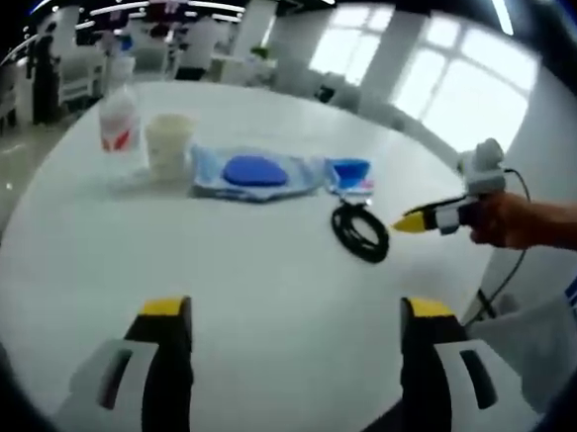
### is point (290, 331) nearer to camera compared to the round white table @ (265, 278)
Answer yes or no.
Yes

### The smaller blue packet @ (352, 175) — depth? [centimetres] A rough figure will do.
About 42 cm.

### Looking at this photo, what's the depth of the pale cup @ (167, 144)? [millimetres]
Roughly 223 mm.

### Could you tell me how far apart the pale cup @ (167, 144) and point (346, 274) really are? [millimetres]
approx 282 mm

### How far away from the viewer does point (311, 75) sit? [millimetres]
Approximately 2378 mm.

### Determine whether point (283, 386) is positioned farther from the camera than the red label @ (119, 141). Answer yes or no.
No

